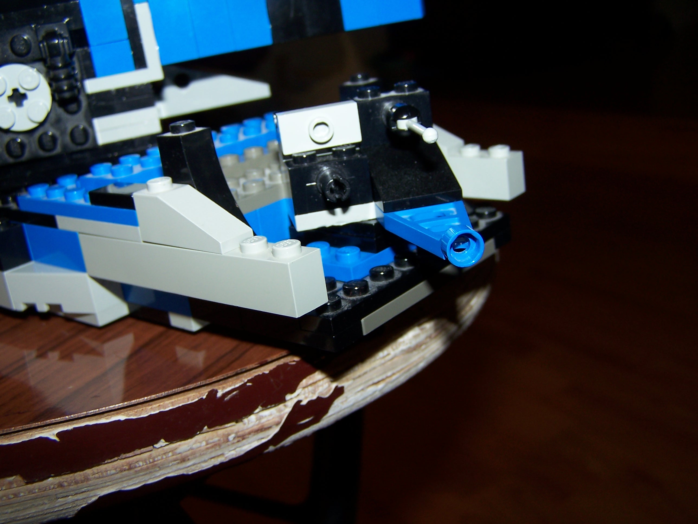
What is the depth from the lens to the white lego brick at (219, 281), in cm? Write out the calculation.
Edges: (86, 270), (325, 282)
Actual size across the line of sight ≈ 4.7 cm
Apparent size = √((325 − 86)² + (282 − 270)²) = 239 px
Focal length ≈ 810 px
Depth = focal length × actual size / apparent size = 810 × 4.7 / 239 = 15.9 cm
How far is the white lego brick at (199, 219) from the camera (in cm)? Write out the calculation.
Edges: (135, 210), (251, 228)
Actual size across the line of sight ≈ 2.2 cm
Apparent size = √((251 − 135)² + (228 − 210)²) = 117 px
Depth = focal length × actual size / apparent size = 810 × 2.2 / 117 = 15.2 cm
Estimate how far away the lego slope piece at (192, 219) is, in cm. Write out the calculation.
Edges: (135, 209), (251, 228)
Actual size across the line of sight ≈ 2.2 cm
Apparent size = √((251 − 135)² + (228 − 209)²) = 118 px
Depth = focal length × actual size / apparent size = 810 × 2.2 / 118 = 15.1 cm
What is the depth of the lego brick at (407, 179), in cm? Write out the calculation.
Edges: (373, 195), (456, 178)
Actual size across the line of sight ≈ 1.7 cm
Apparent size = √((456 − 373)² + (195 − 178)²) = 85 px
Depth = focal length × actual size / apparent size = 810 × 1.7 / 85 = 16.2 cm
